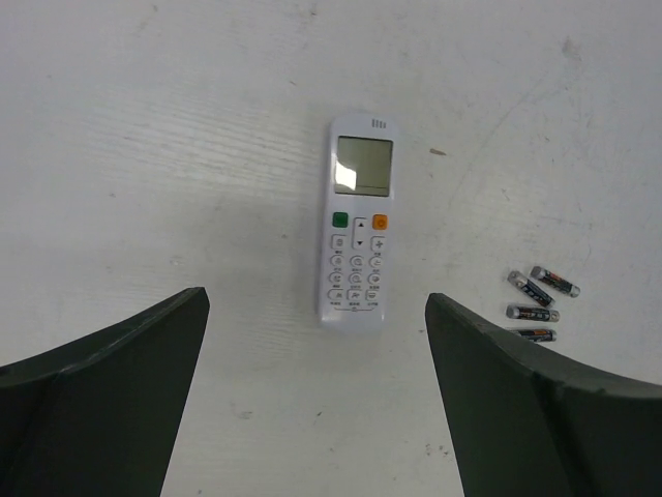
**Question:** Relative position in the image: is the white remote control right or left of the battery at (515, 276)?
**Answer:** left

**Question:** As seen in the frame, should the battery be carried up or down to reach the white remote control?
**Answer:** up

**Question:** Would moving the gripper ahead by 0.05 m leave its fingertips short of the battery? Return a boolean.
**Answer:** true

